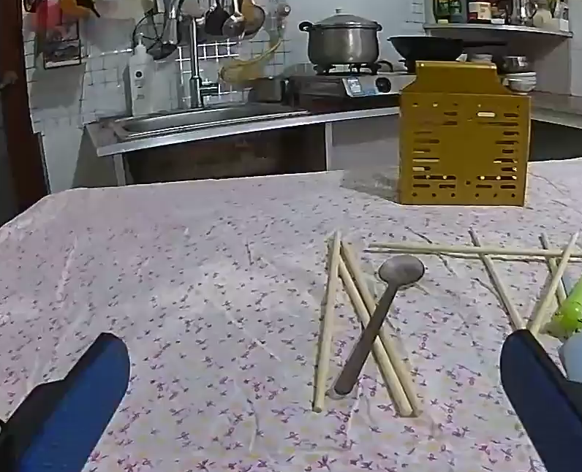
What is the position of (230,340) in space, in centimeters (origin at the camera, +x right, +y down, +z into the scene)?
(-4.0, 6.9, 28.9)

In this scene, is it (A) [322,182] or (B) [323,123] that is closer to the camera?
(A) [322,182]

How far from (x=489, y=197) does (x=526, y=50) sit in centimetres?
206.1

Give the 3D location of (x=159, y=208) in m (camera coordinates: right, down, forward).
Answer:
(-0.166, -0.033, 0.550)

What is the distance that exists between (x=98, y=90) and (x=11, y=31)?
401mm

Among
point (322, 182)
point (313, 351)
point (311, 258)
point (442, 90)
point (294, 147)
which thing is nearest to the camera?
point (313, 351)

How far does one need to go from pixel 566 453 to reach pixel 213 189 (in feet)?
1.902

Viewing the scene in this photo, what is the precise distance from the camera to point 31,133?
4.490 ft

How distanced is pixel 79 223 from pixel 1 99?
117.0 cm

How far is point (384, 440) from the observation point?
0.199 metres

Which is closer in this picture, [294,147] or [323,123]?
[323,123]

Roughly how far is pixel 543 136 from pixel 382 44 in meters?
0.839

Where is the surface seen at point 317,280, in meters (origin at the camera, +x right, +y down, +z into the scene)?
(0.021, 0.035, 0.358)

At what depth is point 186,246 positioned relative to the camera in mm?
430

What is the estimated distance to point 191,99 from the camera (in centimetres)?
148.3

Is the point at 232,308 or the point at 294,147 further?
the point at 294,147

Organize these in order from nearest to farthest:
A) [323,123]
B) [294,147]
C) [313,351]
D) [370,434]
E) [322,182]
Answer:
1. [370,434]
2. [313,351]
3. [322,182]
4. [323,123]
5. [294,147]

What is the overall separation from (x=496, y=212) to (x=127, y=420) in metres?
0.427

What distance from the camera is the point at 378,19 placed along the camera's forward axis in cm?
186.6

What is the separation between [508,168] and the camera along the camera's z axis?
0.480 meters

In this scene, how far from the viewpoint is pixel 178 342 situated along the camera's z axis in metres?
0.289

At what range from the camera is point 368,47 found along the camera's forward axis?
1420mm

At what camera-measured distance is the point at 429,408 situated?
0.217m
